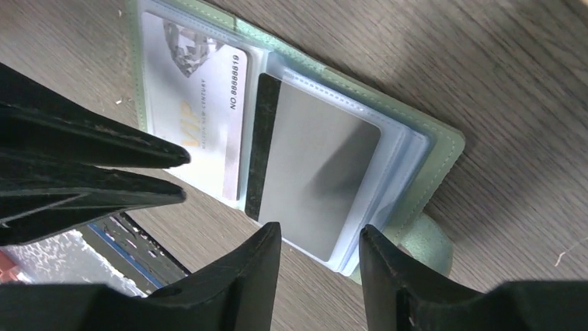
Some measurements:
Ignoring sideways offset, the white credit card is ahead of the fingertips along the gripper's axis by 5.4 centimetres.
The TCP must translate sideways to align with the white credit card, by 5.4 centimetres left.
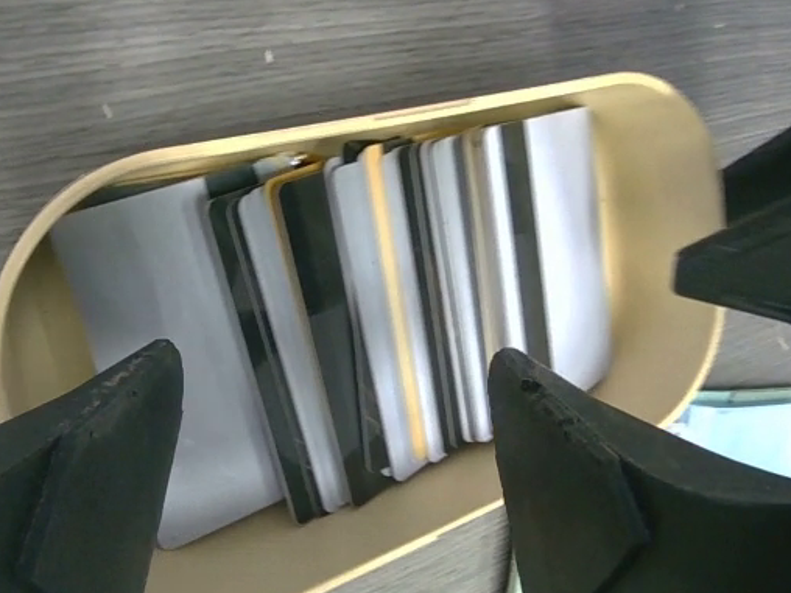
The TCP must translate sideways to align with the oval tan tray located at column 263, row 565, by 1.7 centimetres left.
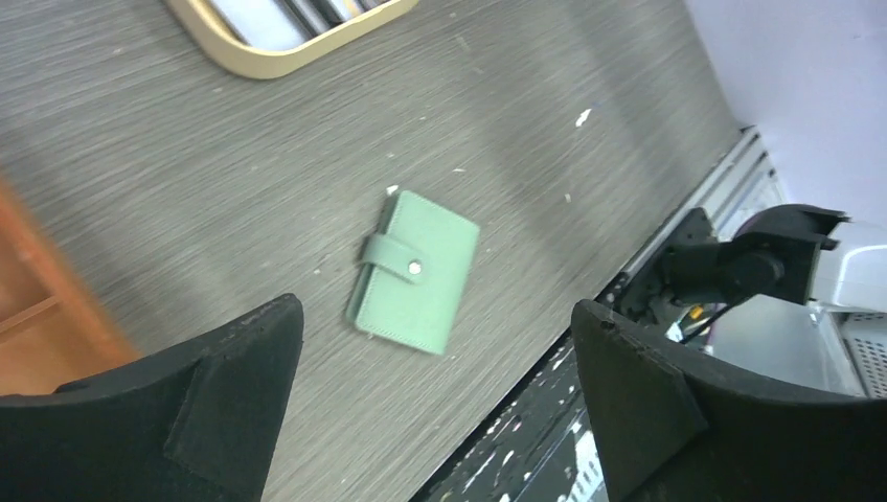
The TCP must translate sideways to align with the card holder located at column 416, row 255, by 1.6 centimetres left.
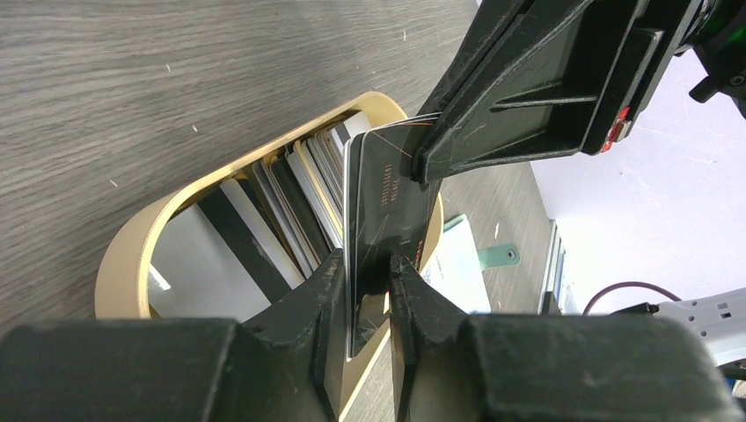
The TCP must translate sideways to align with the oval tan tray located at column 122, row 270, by 6.7 centimetres left.
